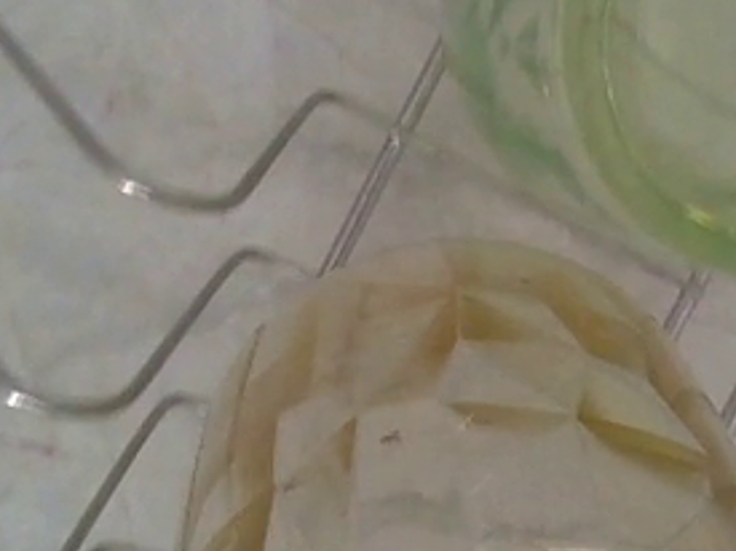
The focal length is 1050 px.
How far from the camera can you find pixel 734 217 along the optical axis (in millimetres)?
114

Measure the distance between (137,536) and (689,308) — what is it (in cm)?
12.5

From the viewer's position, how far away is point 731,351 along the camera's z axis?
0.219m

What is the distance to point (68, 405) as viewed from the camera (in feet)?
0.725

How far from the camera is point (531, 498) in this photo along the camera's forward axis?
96 mm

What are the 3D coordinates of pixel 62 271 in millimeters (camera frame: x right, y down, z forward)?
(-60, -1, 218)

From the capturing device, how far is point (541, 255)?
0.212m

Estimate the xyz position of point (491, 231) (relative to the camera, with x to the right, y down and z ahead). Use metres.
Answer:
(0.026, -0.009, 0.216)

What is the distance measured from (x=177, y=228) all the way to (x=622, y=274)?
9.2 centimetres

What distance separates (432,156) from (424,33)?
2.5cm

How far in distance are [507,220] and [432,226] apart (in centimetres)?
1.6

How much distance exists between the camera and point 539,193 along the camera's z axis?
21.5 cm

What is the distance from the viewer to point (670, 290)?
0.217m

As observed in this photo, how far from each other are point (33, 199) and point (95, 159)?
0.014 meters

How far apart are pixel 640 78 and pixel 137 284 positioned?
133mm

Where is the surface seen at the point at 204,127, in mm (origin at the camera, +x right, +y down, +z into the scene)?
(-32, -30, 214)

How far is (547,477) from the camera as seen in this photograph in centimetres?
9.9

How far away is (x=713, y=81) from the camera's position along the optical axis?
0.696 feet
